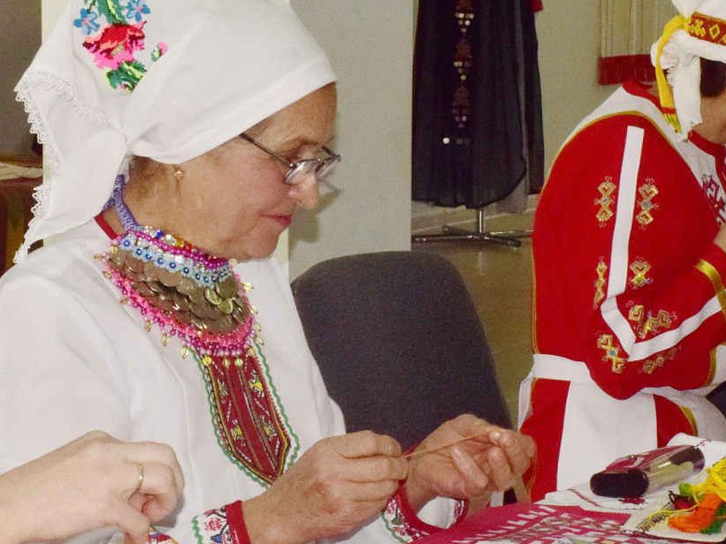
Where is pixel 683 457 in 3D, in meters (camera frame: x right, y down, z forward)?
(0.41, 0.24, 2.54)

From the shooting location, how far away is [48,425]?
2.37 m

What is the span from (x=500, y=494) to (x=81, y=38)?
79 cm

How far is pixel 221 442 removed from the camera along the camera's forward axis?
2.52m

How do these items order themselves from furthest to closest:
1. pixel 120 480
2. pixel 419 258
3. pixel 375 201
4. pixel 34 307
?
pixel 375 201 → pixel 419 258 → pixel 34 307 → pixel 120 480

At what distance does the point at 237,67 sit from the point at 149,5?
0.14 meters

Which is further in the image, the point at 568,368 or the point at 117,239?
the point at 568,368

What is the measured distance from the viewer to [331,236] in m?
3.85

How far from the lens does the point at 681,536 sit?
7.57 ft

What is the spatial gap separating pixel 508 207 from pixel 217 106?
5906 mm

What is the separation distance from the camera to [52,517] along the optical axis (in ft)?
5.46

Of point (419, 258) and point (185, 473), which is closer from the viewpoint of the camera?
point (185, 473)

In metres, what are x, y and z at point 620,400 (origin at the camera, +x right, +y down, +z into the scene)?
(0.42, 0.21, 3.30)

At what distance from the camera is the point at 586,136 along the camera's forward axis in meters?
3.31

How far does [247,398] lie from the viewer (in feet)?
8.47

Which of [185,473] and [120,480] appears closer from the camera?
[120,480]

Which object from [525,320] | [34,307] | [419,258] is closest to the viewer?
[34,307]

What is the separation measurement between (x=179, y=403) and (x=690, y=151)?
4.02 feet

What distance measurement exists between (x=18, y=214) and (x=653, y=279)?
2773mm

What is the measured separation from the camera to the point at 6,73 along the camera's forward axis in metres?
8.00

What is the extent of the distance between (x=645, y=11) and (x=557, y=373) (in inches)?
236

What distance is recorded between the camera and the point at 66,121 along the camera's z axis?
2.51m

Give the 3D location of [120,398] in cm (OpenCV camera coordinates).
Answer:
(-29, 15, 244)
